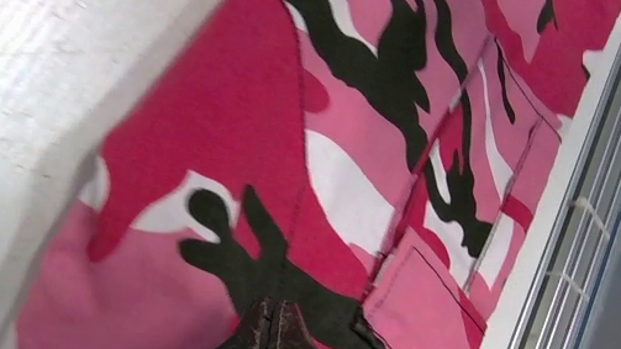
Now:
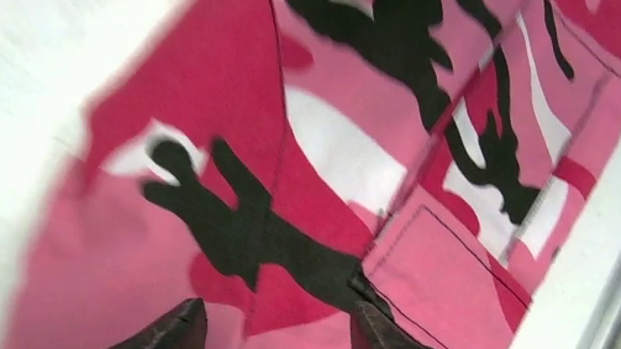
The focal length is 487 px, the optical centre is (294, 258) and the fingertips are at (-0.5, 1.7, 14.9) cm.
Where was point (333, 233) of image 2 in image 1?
[338, 277]
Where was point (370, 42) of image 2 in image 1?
[373, 83]
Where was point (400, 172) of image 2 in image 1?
[389, 211]
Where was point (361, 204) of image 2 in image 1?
[360, 246]
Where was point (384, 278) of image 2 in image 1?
[381, 319]
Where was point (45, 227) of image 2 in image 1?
[42, 287]
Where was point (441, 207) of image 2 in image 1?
[426, 247]
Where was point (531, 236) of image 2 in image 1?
[486, 267]
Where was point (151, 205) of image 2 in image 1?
[190, 266]
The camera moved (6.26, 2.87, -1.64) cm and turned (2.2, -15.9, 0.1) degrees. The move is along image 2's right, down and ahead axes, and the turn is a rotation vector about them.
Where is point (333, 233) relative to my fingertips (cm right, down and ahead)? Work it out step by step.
Match in image 1: (338, 277)
Lens distortion: small
Without the rotation = (338, 277) rotated by (-2.2, 15.9, -0.1) degrees = (482, 298)
Parallax in x = 482 - 333 = 149 px
Pixels from centre = 482 - 294 = 188 px
Depth = (focal length × move right - pixels from centre × move ahead) / parallax = (487 × 6.26 - 188 × (-1.64)) / 149 = (3048.62 - (-308.32)) / 149 = 3356.94 / 149 = 22.5 cm
Right of the camera = (x - centre x) × depth / focal length = (333 - 294) × 22.5 / 487 = 1.8 cm
Down from the camera = (y - centre y) × depth / focal length = (233 - 258) × 22.5 / 487 = -1.2 cm
Offset = (right, down, depth) - fingertips = (1.8, -1.2, 22.5) - (-0.5, 1.7, 14.9) = (2.3, -2.9, 7.6) cm
Would the fingertips close on that exact spot? no
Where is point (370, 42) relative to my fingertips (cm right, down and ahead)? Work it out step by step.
Match in image 1: (373, 83)
Lens distortion: small
Without the rotation = (373, 83) rotated by (-2.2, 15.9, -0.1) degrees = (520, 89)
Parallax in x = 520 - 370 = 150 px
Pixels from centre = 520 - 294 = 226 px
Depth = (focal length × move right - pixels from centre × move ahead) / parallax = (487 × 6.26 - 226 × (-1.64)) / 150 = (3048.62 - (-370.64)) / 150 = 3419.26 / 150 = 22.8 cm
Right of the camera = (x - centre x) × depth / focal length = (370 - 294) × 22.8 / 487 = 3.6 cm
Down from the camera = (y - centre y) × depth / focal length = (42 - 258) × 22.8 / 487 = -10.1 cm
Offset = (right, down, depth) - fingertips = (3.6, -10.1, 22.8) - (-0.5, 1.7, 14.9) = (4.1, -11.8, 7.9) cm
Would the fingertips close on that exact spot? no
